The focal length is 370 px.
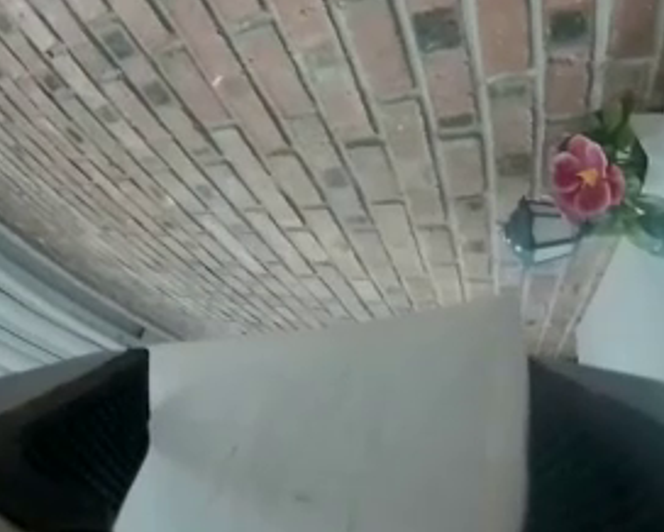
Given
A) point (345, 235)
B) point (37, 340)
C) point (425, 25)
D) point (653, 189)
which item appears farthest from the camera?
point (37, 340)

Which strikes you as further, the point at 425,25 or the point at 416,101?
the point at 416,101

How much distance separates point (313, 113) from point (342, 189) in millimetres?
139

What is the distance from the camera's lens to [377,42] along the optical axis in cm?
29.9

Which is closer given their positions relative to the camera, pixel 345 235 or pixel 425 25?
pixel 425 25

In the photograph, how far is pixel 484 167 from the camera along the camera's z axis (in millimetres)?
418

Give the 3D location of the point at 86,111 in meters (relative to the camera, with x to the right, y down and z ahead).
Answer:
(-0.372, -0.218, 0.456)

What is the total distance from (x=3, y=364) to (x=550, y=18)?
5.748ft

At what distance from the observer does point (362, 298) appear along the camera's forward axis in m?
0.858

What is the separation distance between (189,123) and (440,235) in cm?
40.7

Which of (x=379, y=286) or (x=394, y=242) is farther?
(x=379, y=286)

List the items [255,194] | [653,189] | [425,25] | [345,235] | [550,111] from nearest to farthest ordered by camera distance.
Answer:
1. [653,189]
2. [425,25]
3. [550,111]
4. [255,194]
5. [345,235]

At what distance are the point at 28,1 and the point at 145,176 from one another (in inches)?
13.28

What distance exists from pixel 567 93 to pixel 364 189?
0.280m

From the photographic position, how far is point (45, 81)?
41.4 cm

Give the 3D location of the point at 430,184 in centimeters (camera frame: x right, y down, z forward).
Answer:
(13.0, -10.4, 46.6)

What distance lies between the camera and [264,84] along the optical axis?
367mm

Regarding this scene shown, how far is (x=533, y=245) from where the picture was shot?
1.193 ft

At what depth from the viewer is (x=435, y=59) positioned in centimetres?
30.4

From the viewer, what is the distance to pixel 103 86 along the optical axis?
40.8 cm

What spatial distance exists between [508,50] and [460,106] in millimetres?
79

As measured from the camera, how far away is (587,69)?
0.902 feet

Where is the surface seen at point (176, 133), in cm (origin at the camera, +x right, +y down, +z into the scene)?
(-21.8, -18.0, 46.6)
